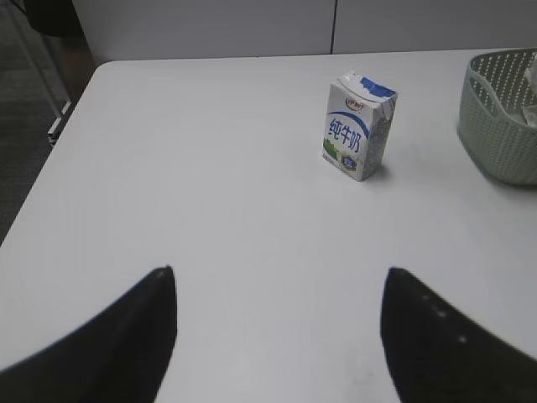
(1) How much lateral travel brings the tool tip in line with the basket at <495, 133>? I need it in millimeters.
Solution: 245 mm to the right.
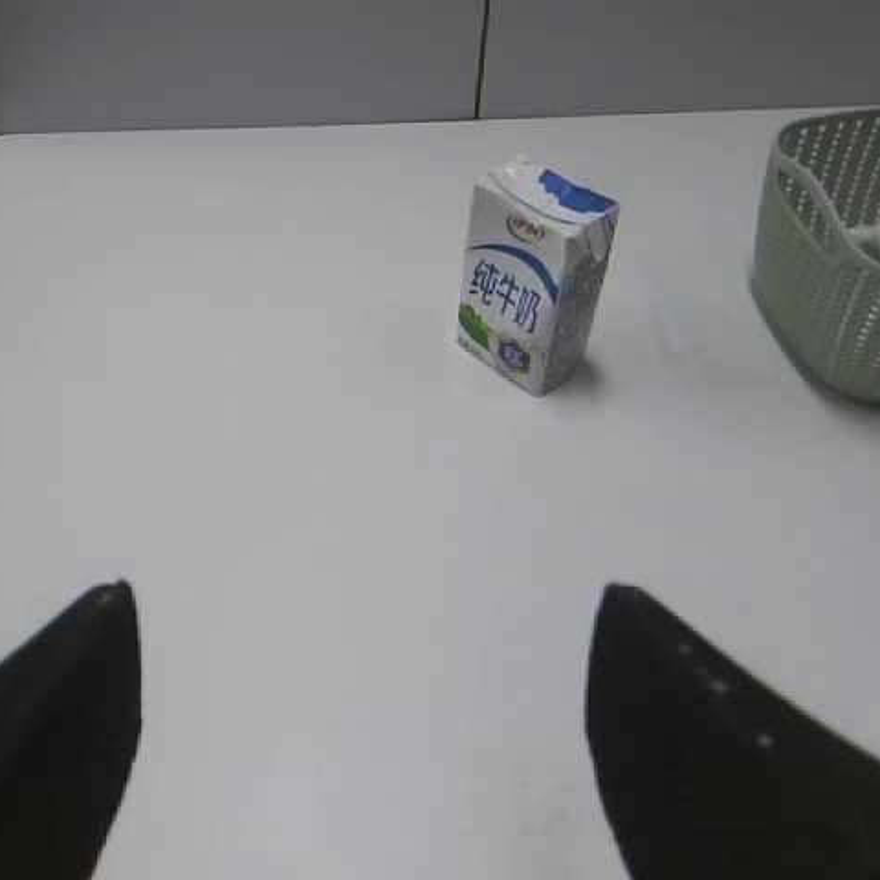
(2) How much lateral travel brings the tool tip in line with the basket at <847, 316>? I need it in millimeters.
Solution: 250 mm to the right.
